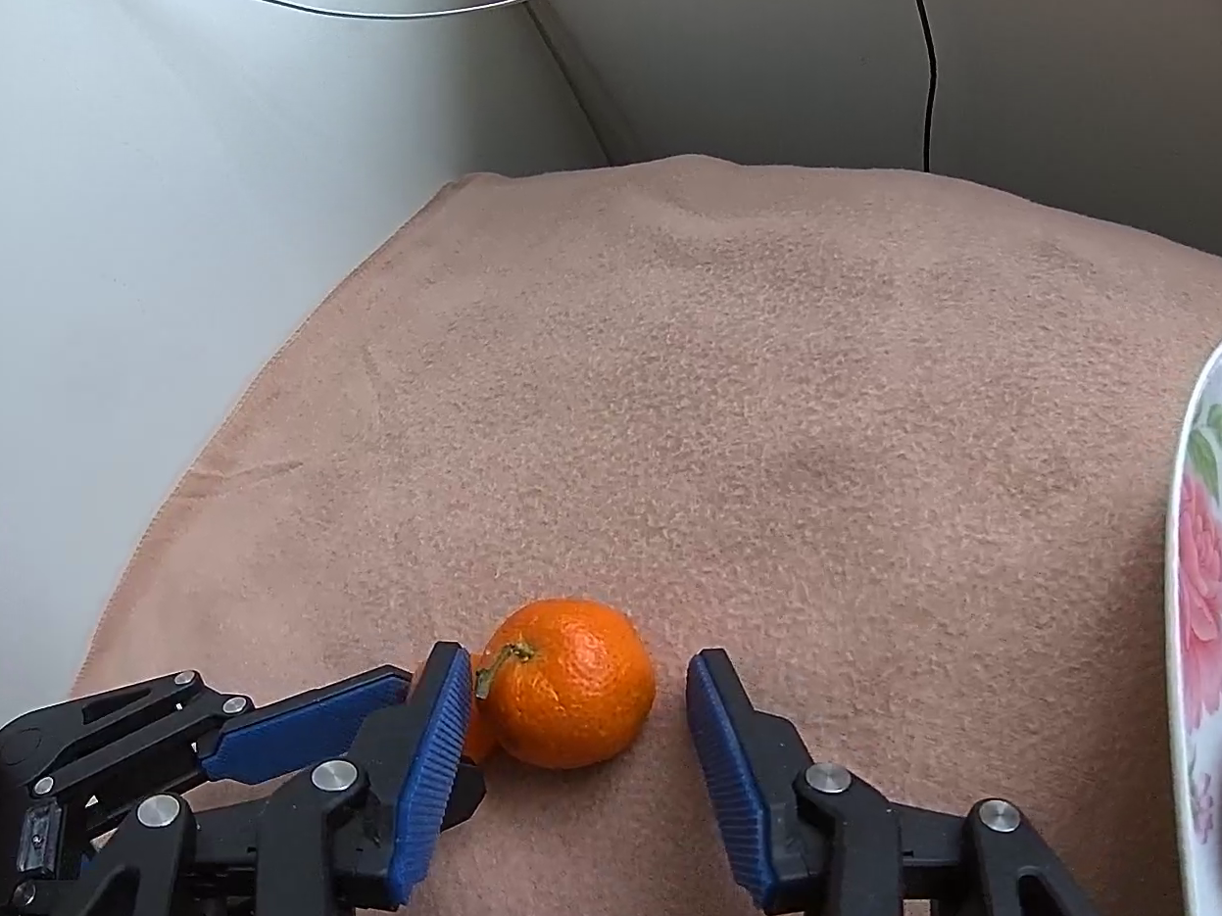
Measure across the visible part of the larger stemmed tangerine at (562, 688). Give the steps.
Physical size: about 3.6 cm
Endpoints: (556, 770), (570, 598)
Size in the image = sqrt((570 - 556)^2 + (770 - 598)^2) = 173 px
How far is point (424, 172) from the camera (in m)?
0.333
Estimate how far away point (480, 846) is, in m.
0.123
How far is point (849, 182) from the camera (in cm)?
18.8
